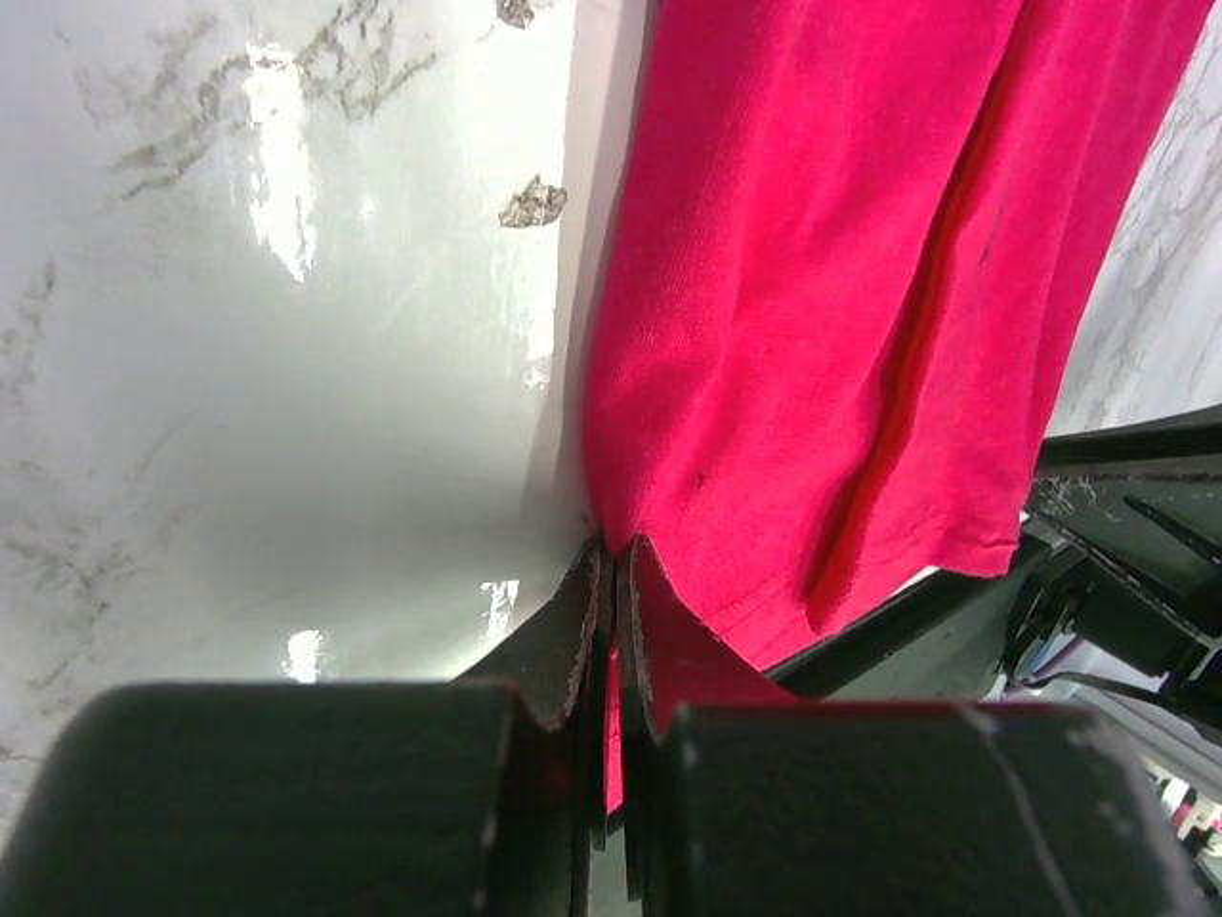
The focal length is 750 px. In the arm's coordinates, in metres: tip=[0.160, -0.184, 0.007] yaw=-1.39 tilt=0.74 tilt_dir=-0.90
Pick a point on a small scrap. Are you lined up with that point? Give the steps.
Small scrap: pixel (537, 205)
Spot straight below the gripper: (604, 547)
Gap right in the picture ≈ -0.012 m
Gap up in the picture ≈ 0.069 m
Picture right, in the arm's axes = (cos(yaw), sin(yaw)) = (cos(-1.39), sin(-1.39)) = (0.180, -0.984)
Picture up, in the arm's axes = (-sin(yaw), cos(yaw)) = (0.984, 0.180)
Move = gap right * picture right + gap up * picture up = -0.012 * (0.180, -0.984) + 0.069 * (0.984, 0.180) = (0.066, 0.024) m
New position = tip + move = (0.160, -0.184) + (0.066, 0.024) = (0.226, -0.160) m
Distance to move = sqrt(0.066^2 + 0.024^2) = 0.070 m
Lined up (within 0.02 m)? 0.070 >= 0.02, so no
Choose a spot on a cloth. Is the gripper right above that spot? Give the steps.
Cloth: pixel (875, 191)
Spot straight below the gripper: (604, 547)
Gap right in the picture ≈ 0.065 m
Gap up in the picture ≈ 0.061 m
Picture right, in the arm's axes = (cos(yaw), sin(yaw)) = (cos(-1.39), sin(-1.39)) = (0.180, -0.984)
Picture up, in the arm's axes = (-sin(yaw), cos(yaw)) = (0.984, 0.180)
Move = gap right * picture right + gap up * picture up = 0.065 * (0.180, -0.984) + 0.061 * (0.984, 0.180) = (0.072, -0.053) m
New position = tip + move = (0.160, -0.184) + (0.072, -0.053) = (0.232, -0.237) m
Distance to move = sqrt(0.072^2 + (-0.053)^2) = 0.089 m
Lined up (within 0.02 m)? 0.089 >= 0.02, so no
